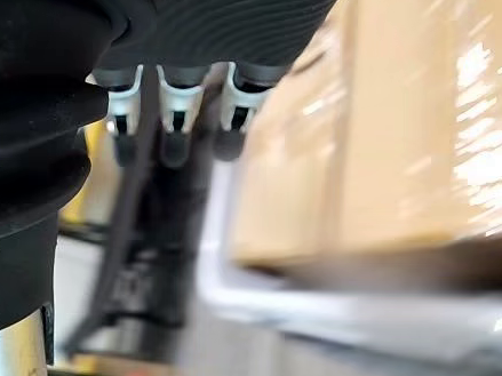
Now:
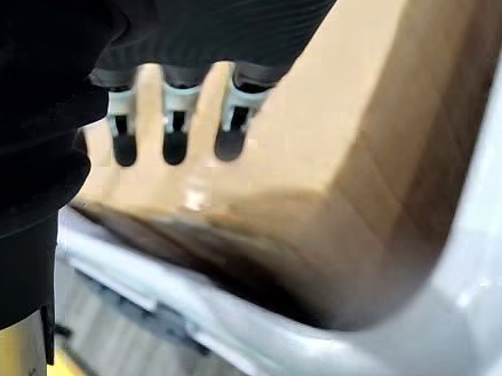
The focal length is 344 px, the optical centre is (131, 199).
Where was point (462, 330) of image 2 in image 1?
out of view
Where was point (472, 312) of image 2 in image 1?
out of view
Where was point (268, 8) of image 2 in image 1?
on the gripper
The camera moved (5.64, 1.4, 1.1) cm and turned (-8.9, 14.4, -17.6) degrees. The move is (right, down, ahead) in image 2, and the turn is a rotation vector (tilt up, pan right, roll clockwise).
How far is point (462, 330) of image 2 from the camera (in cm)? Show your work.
Match in image 1: out of view, so can't triangulate
Depth by eye ≈ 11.0 cm
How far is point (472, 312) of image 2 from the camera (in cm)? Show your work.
Match in image 1: out of view, so can't triangulate
Depth by eye ≈ 10.9 cm
